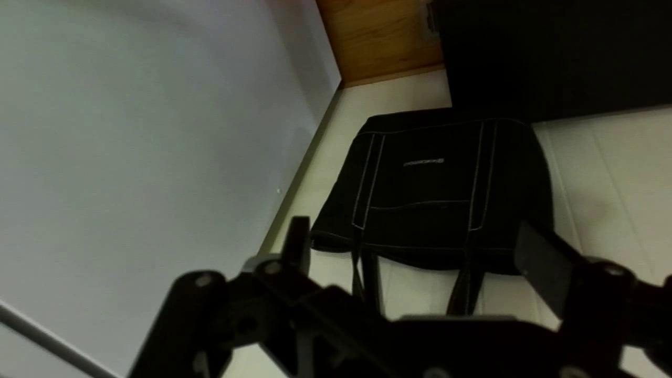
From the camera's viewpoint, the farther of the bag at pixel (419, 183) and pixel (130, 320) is the bag at pixel (419, 183).
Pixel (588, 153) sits 81.2 cm from the camera.
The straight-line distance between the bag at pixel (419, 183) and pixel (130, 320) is 52.8 cm.
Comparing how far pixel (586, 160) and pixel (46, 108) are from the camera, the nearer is pixel (46, 108).
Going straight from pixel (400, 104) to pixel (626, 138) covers 60.0 cm.
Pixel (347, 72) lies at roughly 143.0 cm from the camera.
